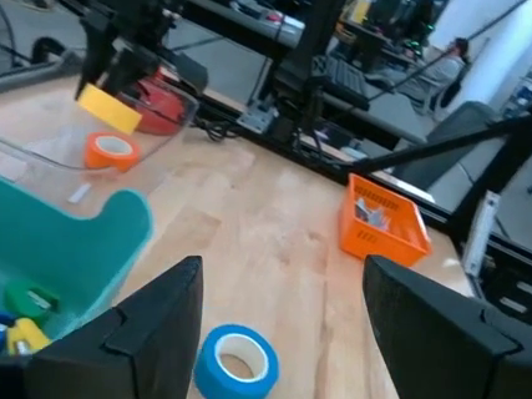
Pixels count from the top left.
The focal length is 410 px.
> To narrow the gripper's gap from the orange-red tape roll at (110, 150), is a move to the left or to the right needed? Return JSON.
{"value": "left"}
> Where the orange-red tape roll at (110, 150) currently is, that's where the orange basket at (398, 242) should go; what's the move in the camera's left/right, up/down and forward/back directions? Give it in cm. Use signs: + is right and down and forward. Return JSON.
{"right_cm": -35.3, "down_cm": -11.3, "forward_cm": -2.5}
